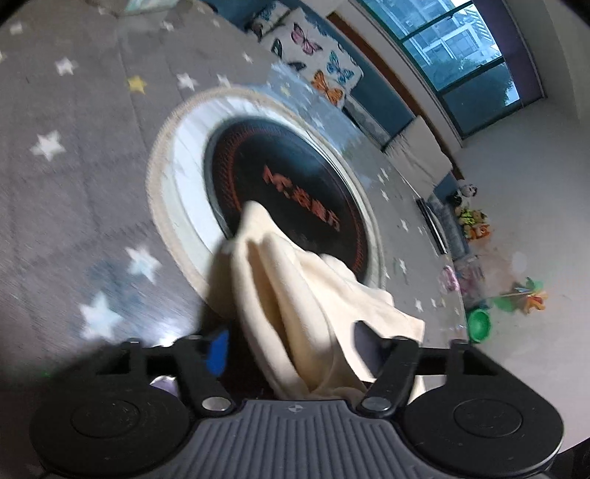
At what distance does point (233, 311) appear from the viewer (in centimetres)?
18.0

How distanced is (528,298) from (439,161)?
1.281m

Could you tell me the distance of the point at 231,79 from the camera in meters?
0.289

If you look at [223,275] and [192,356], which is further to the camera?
[223,275]

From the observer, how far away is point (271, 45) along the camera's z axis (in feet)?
3.468

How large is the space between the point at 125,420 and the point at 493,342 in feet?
7.474

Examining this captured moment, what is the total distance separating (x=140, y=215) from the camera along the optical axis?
0.155 meters

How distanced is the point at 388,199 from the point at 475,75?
9.294 ft

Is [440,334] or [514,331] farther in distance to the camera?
[514,331]

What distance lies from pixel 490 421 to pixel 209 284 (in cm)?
16.9

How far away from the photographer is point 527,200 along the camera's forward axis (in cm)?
177.6

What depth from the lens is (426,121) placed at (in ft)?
7.224

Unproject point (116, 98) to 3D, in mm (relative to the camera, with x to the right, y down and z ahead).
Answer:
(-150, -133, 163)

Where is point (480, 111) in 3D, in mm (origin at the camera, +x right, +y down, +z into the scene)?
(2060, -1665, 2256)

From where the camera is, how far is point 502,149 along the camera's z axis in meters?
2.136

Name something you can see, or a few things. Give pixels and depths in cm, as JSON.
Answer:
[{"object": "cream garment", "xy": [295, 291], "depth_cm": 14.5}, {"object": "grey star-patterned table", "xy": [74, 177], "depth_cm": 12.5}, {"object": "round black hotplate", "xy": [291, 184], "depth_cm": 29.4}]

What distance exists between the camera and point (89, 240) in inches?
4.90

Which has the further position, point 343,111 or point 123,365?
point 343,111
